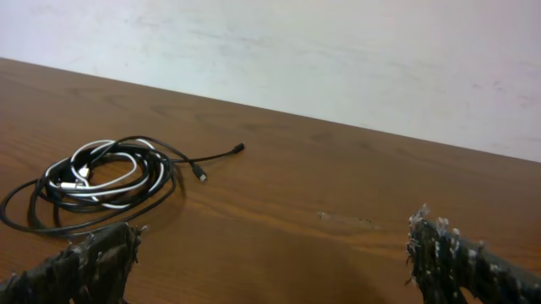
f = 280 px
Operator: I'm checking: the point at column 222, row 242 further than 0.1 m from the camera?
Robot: yes
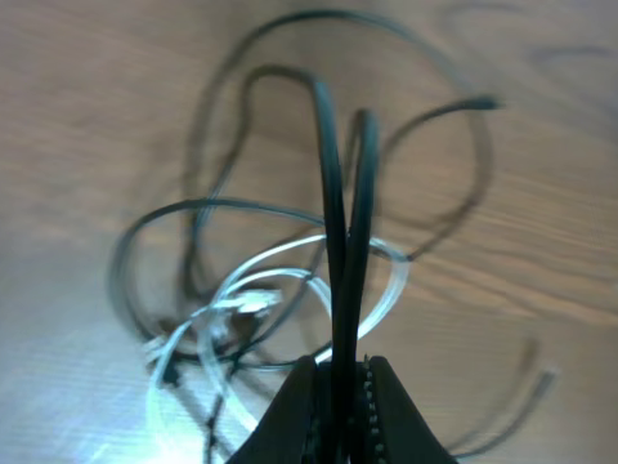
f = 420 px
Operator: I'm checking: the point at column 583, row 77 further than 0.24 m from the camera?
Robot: yes
